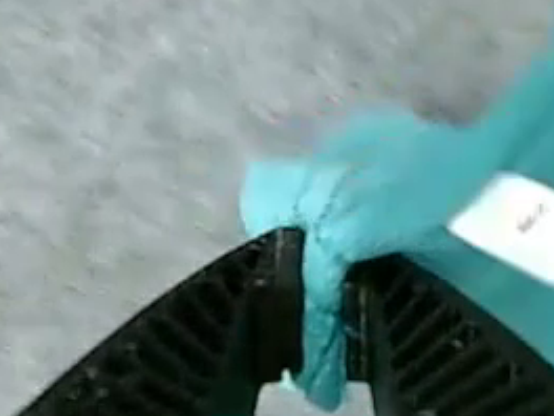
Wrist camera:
Is pixel column 233, row 164 less than 11 centimetres from the camera?
no
Let me know whether pixel column 135, row 303 is farther from the camera than 60 centimetres.
no
Is pixel column 19, row 9 out past 40 centimetres from the camera?
no
Determine the distance from pixel column 135, row 303 to pixel column 19, row 9. Answer in centimetres.
approximately 7.7 centimetres
